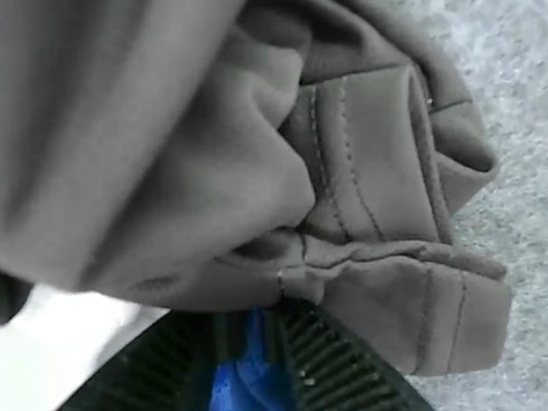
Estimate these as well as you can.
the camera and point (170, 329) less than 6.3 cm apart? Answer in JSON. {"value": false}
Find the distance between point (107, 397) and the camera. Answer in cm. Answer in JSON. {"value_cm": 8.8}
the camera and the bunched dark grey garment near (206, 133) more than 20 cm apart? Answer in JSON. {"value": false}
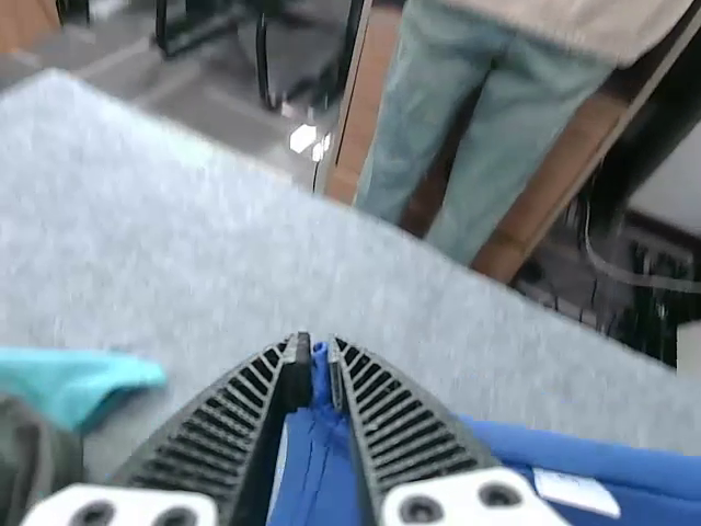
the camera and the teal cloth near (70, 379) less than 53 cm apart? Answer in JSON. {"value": true}
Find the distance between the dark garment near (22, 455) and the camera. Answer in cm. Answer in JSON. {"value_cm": 22.2}
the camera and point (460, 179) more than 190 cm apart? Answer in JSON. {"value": false}
